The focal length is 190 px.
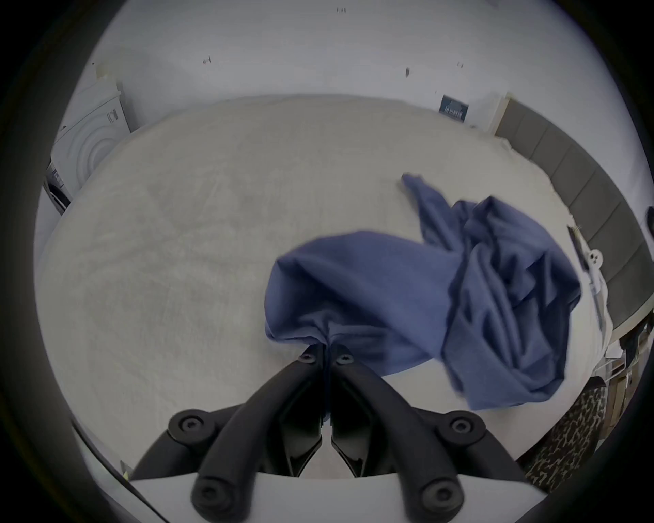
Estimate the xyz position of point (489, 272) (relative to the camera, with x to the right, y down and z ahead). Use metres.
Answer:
(0.156, 0.010, 0.143)

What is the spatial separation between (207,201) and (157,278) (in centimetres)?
11.1

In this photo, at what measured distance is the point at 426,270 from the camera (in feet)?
0.489

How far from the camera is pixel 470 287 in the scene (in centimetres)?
14.0

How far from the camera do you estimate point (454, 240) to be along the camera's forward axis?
0.179 m

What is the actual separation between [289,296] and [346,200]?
0.134 metres

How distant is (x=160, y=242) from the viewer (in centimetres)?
16.8

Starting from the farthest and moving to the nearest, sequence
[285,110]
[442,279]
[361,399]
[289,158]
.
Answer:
1. [285,110]
2. [289,158]
3. [442,279]
4. [361,399]

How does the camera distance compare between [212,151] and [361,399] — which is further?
[212,151]

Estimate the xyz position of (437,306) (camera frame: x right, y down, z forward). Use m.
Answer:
(0.092, 0.037, 0.143)

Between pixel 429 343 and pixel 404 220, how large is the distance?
0.136 meters

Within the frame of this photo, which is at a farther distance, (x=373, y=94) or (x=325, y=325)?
(x=373, y=94)

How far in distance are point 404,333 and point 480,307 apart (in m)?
0.074

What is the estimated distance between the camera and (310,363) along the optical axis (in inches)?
3.34

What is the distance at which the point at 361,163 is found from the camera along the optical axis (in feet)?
0.856

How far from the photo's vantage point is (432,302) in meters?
0.143

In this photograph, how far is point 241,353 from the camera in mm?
124

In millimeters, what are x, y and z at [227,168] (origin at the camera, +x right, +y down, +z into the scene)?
(-149, -139, 240)

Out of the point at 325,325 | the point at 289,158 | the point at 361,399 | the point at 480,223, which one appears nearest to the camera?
the point at 361,399

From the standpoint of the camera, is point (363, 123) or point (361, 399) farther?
point (363, 123)

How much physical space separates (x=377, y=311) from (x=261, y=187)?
0.194 metres

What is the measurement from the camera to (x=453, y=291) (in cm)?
15.1

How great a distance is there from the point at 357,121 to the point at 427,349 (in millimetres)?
468
